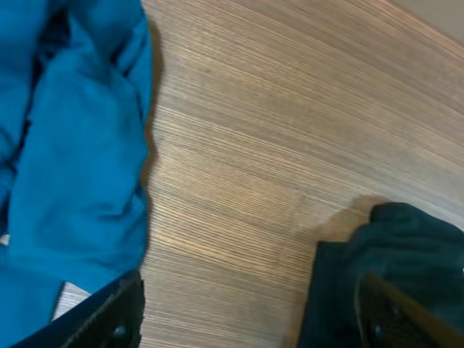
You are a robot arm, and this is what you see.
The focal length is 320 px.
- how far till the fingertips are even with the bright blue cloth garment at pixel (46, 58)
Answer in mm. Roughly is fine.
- 189 millimeters
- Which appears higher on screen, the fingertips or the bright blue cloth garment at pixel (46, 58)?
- the bright blue cloth garment at pixel (46, 58)
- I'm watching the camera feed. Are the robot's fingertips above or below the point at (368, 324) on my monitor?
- above
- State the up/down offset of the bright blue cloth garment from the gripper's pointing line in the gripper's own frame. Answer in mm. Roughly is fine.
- up 47 millimeters
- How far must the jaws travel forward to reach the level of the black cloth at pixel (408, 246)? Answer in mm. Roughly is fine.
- 208 millimeters
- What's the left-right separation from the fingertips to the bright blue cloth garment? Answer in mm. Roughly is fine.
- left 162 millimeters
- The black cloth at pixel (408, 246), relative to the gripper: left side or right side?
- right
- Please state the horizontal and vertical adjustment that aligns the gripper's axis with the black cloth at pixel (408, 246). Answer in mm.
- right 174 millimeters / down 154 millimeters
